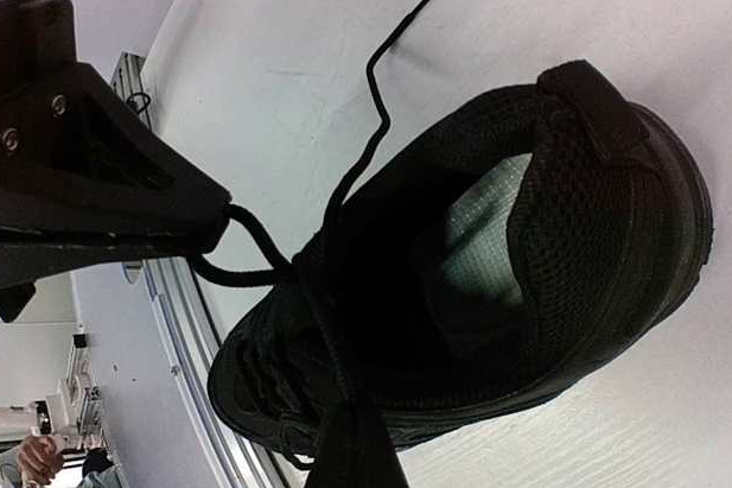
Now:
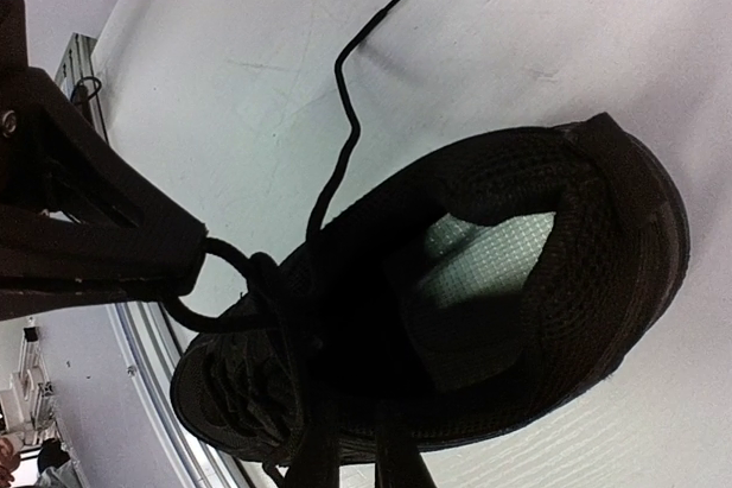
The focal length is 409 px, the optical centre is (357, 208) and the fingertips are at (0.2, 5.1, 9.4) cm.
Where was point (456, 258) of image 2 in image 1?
[476, 236]
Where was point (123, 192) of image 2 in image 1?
[157, 163]
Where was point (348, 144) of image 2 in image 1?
[377, 134]
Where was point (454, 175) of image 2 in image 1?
[445, 125]
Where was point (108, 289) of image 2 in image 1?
[138, 243]
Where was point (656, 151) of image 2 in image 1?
[669, 120]
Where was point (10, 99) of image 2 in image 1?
[59, 85]
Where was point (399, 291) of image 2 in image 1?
[423, 273]
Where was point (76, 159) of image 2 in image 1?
[116, 138]
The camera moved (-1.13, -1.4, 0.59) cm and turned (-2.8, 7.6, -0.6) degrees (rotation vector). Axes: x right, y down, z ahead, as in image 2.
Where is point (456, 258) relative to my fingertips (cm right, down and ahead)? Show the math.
In image 1: (476, 236)
Lens distortion: small
Without the rotation = (476, 236) rotated by (2.8, -7.6, 0.6) degrees = (419, 216)
Parallax in y = 216 - 258 = -42 px
Pixels from centre = 216 - 208 = 8 px
Depth = (focal length * move down - pixels from centre * move ahead) / parallax = (409 * (-1.4) - 8 * 0.59) / (-42) = (-572.6 - 4.72) / (-42) = -577.32 / (-42) = 13.7 cm
Right of the camera = (x - centre x) * depth / focal length = (456 - 357) * 13.7 / 409 = 3.3 cm
Down from the camera = (y - centre y) * depth / focal length = (258 - 208) * 13.7 / 409 = 1.7 cm
From the fingertips = (right, down, depth) - fingertips = (3.3, 1.7, 13.7) - (0.2, 5.1, 9.4) = (3.1, -3.4, 4.3) cm
Between the fingers? no
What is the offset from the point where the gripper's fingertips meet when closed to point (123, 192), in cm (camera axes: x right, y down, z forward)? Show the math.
In image 1: (157, 163)
Lens distortion: large, but it mostly cancels out here
Without the rotation = (157, 163) rotated by (2.8, -7.6, 0.6) degrees = (84, 136)
Parallax in y = 136 - 192 = -56 px
Pixels from centre = 136 - 208 = -72 px
Depth = (focal length * move down - pixels from centre * move ahead) / parallax = (409 * (-1.4) - (-72) * 0.59) / (-56) = (-572.6 - (-42.48)) / (-56) = -530.12 / (-56) = 9.5 cm
Right of the camera ≈ -6.1 cm
Down from the camera ≈ -0.4 cm
From the fingertips = (right, down, depth) - fingertips = (-6.1, -0.4, 9.5) - (0.2, 5.1, 9.4) = (-6.3, -5.5, 0.1) cm
Between the fingers? no
